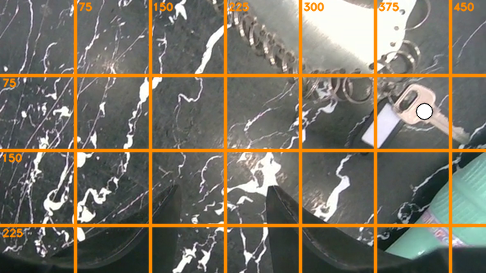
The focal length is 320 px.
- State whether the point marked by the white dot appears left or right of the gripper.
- Right, no doubt.
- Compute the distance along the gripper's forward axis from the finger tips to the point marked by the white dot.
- Approximately 7.5 centimetres.
